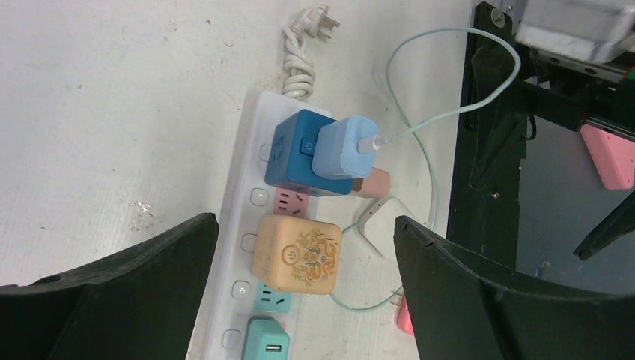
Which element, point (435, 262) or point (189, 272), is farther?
point (189, 272)

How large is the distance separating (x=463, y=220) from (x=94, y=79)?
0.442 metres

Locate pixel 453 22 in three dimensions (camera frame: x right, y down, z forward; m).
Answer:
(0.195, -0.229, 0.454)

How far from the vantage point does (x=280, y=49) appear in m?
0.349

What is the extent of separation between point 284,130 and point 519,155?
1.294 feet

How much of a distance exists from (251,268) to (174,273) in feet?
0.597

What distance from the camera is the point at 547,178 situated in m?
0.509

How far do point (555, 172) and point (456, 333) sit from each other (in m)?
0.565

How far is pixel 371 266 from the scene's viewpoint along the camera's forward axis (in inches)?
14.71

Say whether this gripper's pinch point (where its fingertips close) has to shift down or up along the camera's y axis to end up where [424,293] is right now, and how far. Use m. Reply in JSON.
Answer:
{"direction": "down", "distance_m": 0.019}

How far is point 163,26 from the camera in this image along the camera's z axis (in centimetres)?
30.4

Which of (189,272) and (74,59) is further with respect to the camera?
(74,59)

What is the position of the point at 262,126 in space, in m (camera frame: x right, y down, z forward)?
(-0.050, -0.054, 0.304)

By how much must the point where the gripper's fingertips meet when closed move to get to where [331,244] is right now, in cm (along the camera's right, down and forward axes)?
(1.8, 3.1, 11.0)

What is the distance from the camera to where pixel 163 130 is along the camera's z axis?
29.7cm

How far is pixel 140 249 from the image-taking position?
99mm

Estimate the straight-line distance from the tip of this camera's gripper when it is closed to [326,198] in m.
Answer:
0.209

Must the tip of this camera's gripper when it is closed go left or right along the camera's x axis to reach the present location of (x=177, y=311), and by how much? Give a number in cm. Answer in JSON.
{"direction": "left", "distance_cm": 4.2}

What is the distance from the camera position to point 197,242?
0.126 m

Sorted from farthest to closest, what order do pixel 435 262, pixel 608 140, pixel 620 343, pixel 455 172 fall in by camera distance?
pixel 608 140
pixel 455 172
pixel 435 262
pixel 620 343

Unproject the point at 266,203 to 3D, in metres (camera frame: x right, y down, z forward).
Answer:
(-0.046, 0.018, 0.300)

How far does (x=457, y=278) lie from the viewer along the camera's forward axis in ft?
0.266

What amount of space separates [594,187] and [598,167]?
36 millimetres

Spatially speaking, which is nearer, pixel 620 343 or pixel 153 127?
pixel 620 343

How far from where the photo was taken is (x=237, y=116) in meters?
0.325

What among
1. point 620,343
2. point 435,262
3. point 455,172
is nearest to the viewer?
point 620,343

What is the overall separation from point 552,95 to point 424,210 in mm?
211
